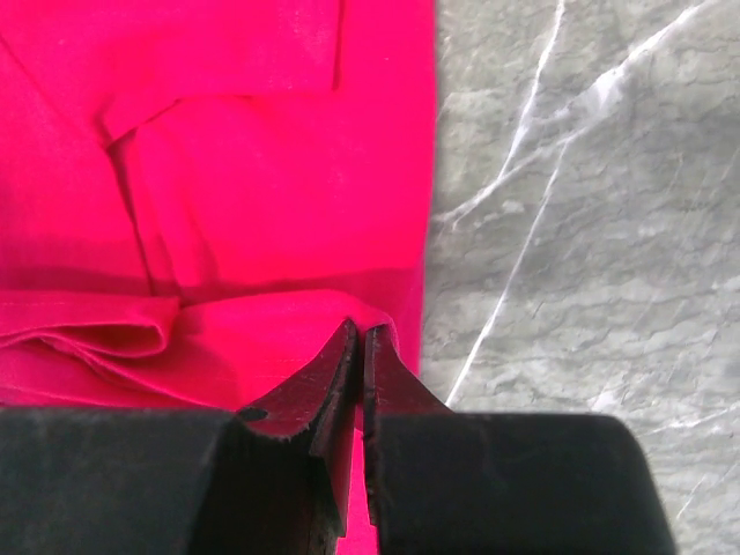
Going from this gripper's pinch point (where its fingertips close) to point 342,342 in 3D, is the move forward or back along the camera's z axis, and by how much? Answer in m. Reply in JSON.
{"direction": "back", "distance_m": 0.030}

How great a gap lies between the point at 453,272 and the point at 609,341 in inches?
3.16

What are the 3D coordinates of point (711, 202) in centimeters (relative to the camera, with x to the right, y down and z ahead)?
(13.8, -3.0, 18.6)

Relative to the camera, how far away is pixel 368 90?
16.8cm

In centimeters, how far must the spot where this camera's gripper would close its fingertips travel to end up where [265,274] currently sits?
6.1

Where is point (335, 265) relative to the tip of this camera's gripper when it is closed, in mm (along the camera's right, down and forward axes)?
(-12, -22, 38)

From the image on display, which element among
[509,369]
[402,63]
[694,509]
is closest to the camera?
[402,63]

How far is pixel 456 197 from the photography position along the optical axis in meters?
0.187

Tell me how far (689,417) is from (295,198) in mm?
213

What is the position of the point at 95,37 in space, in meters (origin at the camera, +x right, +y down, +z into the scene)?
(-0.102, -0.085, 0.161)

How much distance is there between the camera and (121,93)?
169mm

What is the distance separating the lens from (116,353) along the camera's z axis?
182mm

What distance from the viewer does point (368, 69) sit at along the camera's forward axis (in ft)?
0.545

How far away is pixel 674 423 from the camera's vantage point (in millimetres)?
220

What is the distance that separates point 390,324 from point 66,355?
13.8 centimetres

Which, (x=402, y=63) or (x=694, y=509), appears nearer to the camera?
(x=402, y=63)

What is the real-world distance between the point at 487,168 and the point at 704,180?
0.089 m

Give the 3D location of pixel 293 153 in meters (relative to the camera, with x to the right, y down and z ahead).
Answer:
(-0.033, -0.047, 0.175)

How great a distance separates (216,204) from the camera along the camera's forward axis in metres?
0.182

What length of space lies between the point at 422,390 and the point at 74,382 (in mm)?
174

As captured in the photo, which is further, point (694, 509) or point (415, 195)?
point (694, 509)

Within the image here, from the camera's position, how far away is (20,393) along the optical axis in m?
0.196

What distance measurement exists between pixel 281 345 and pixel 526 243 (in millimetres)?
112

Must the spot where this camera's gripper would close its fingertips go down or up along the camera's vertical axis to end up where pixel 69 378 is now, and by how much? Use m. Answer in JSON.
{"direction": "down", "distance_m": 0.026}

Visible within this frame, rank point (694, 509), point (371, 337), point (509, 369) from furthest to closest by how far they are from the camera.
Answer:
point (694, 509) → point (509, 369) → point (371, 337)

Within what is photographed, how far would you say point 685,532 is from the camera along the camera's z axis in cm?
24.1
